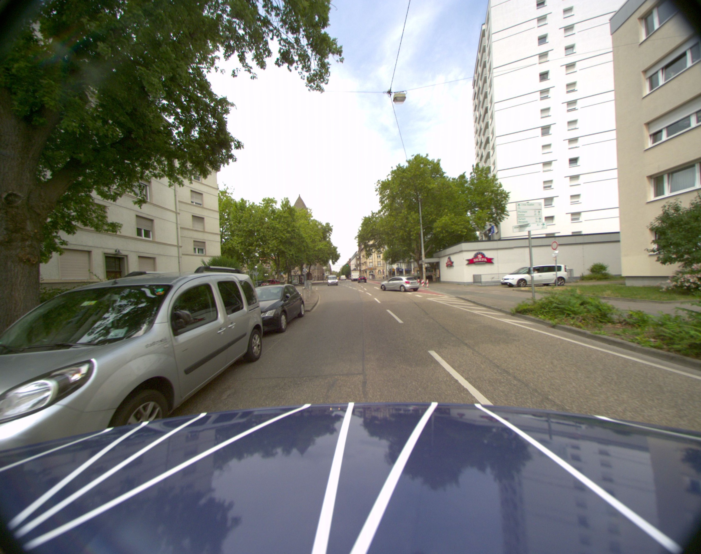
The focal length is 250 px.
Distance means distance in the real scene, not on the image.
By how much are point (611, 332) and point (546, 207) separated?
41806mm

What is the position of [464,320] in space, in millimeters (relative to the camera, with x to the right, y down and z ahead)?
(4271, 1552, 9342)

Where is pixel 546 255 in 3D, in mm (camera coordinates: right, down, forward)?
(19187, -2421, 24271)

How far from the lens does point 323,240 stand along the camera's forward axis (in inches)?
2765

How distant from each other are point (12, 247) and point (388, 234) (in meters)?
36.8

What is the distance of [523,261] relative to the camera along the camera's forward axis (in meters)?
24.5

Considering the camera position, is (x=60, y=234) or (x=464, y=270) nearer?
(x=60, y=234)

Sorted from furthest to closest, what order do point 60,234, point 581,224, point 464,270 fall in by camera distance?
1. point 581,224
2. point 464,270
3. point 60,234

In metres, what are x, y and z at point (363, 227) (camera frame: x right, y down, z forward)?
(2.21, -9.82, 46.63)

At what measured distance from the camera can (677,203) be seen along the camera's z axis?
38.2ft

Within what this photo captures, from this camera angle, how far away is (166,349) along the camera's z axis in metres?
2.64

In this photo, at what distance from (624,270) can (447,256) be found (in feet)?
55.1

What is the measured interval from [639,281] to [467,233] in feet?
66.4

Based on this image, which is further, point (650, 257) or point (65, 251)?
point (650, 257)

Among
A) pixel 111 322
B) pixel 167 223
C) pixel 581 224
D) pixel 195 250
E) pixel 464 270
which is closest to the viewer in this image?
pixel 111 322

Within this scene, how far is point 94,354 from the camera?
7.45 ft

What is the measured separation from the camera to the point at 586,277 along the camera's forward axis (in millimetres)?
23608

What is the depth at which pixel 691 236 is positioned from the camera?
9723 mm

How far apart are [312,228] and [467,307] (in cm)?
5256

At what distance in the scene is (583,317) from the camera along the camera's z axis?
6.80 meters

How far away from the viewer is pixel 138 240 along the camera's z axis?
17903 mm

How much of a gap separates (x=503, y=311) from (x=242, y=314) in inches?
403

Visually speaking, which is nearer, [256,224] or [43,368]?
[43,368]
